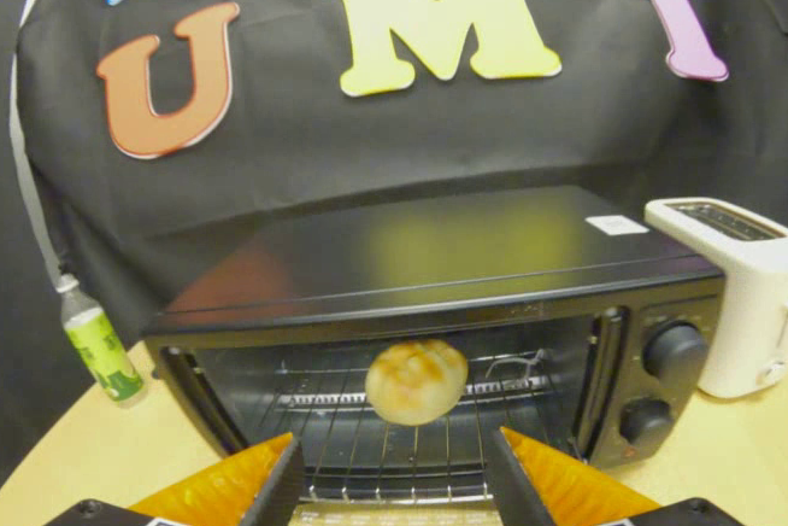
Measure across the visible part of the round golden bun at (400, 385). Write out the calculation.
Physical size ≈ 6.6 cm
Edges: (364, 389), (466, 379)
Apparent size = sqrt((466 - 364)^2 + (389 - 379)^2) = 102 px
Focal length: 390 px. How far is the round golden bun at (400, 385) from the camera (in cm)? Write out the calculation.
Depth = focal length * physical size / apparent size = 390 * 6.6 / 102 = 25.2 cm
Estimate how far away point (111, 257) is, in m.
0.601
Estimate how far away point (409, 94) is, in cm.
51.0
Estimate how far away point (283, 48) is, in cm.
47.8
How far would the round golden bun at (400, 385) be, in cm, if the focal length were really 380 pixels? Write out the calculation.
Depth = focal length * physical size / apparent size = 380 * 6.6 / 102 = 24.6 cm
